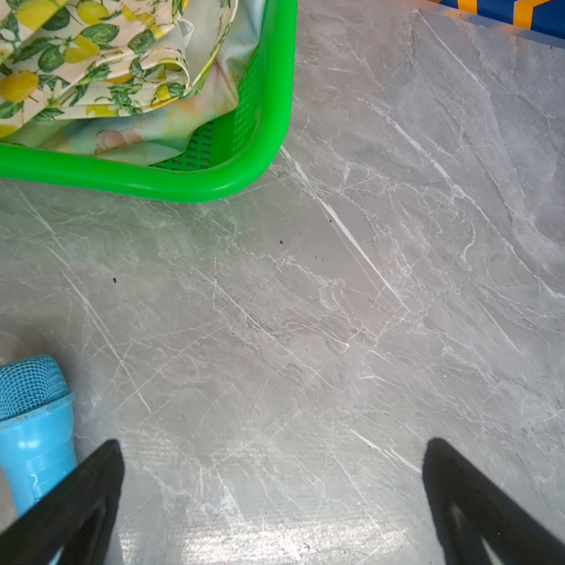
Say the light-blue toy microphone is blown rightward. Does it drift toward the middle or the edge of the image?
the middle
Suppose the lens faces north horizontally: is the light-blue toy microphone more to the east or west of the image centre?
west
